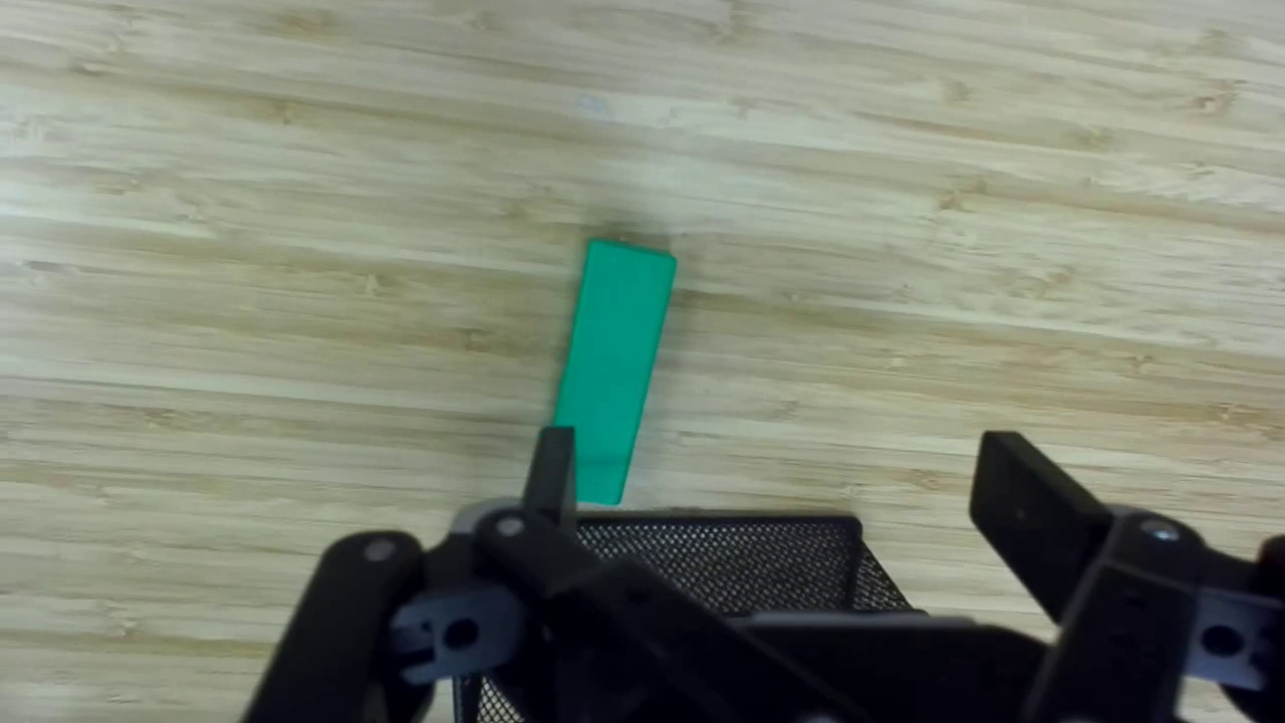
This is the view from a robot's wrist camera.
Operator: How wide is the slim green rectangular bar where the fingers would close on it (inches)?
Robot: 1.1
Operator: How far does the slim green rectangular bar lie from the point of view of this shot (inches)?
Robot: 9.2
